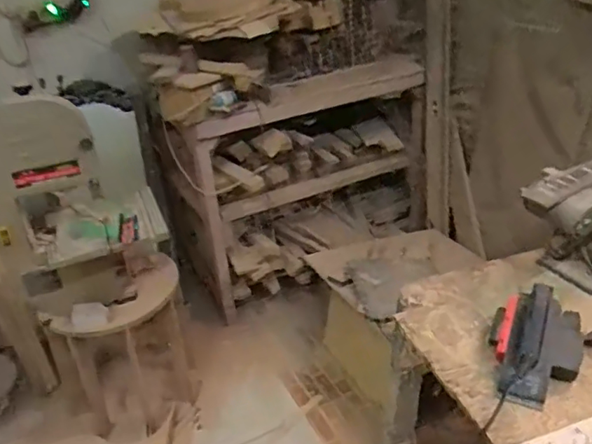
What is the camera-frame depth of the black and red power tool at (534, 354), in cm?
96.6
